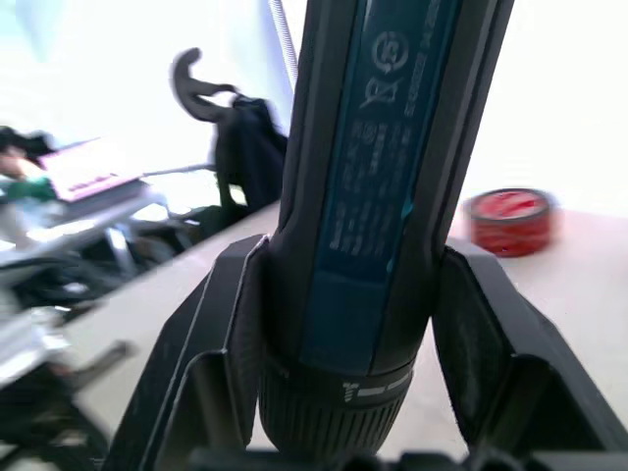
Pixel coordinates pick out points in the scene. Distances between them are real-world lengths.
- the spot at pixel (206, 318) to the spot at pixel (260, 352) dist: 2 cm.
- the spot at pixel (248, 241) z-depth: 8 cm.
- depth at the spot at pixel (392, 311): 8 cm.
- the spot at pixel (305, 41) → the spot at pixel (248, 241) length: 4 cm.
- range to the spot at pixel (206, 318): 6 cm.
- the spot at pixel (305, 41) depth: 7 cm.
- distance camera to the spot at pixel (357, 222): 7 cm.
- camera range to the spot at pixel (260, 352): 8 cm.
